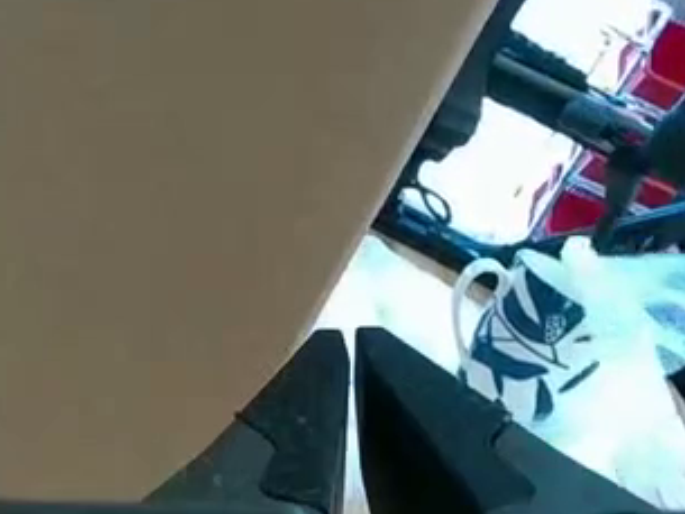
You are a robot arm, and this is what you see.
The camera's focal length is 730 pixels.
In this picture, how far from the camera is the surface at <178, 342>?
Close to 15.9 cm.

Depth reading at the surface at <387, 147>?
Looks like 14.2 cm.

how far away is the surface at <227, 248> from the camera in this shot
I'd say 15.0 cm.

